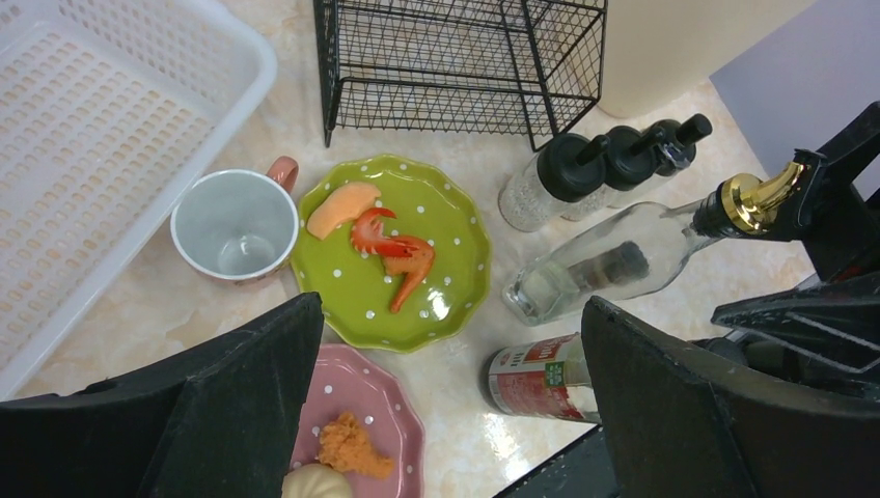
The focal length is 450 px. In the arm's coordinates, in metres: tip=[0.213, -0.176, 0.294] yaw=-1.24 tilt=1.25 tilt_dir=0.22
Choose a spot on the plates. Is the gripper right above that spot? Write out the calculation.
Plates: pixel (397, 423)
Spot straight below the gripper: (350, 374)
Offset right in the picture ≈ 0.043 m
Offset up in the picture ≈ -0.040 m
Picture right, in the arm's axes = (cos(yaw), sin(yaw)) = (cos(-1.24), sin(-1.24)) = (0.325, -0.946)
Picture up, in the arm's axes = (-sin(yaw), cos(yaw)) = (0.946, 0.325)
Move = offset right · picture right + offset up · picture up = 0.043 · (0.325, -0.946) + (-0.040) · (0.946, 0.325) = (-0.024, -0.054) m
New position = tip + move = (0.213, -0.176) + (-0.024, -0.054) = (0.189, -0.230) m
Distance to move = √((-0.024)² + (-0.054)²) = 0.059 m
Lined up (within 0.02 m)? 0.059 ≥ 0.02, so no
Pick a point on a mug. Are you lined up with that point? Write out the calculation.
Mug: pixel (235, 226)
Spot straight below the gripper: (350, 374)
Offset right in the picture ≈ -0.111 m
Offset up in the picture ≈ 0.118 m
Picture right, in the arm's axes = (cos(yaw), sin(yaw)) = (cos(-1.24), sin(-1.24)) = (0.325, -0.946)
Picture up, in the arm's axes = (-sin(yaw), cos(yaw)) = (0.946, 0.325)
Move = offset right · picture right + offset up · picture up = -0.111 · (0.325, -0.946) + 0.118 · (0.946, 0.325) = (0.076, 0.143) m
New position = tip + move = (0.213, -0.176) + (0.076, 0.143) = (0.289, -0.033) m
Distance to move = √(0.076² + 0.143²) = 0.162 m
Lined up (within 0.02 m)? 0.162 ≥ 0.02, so no
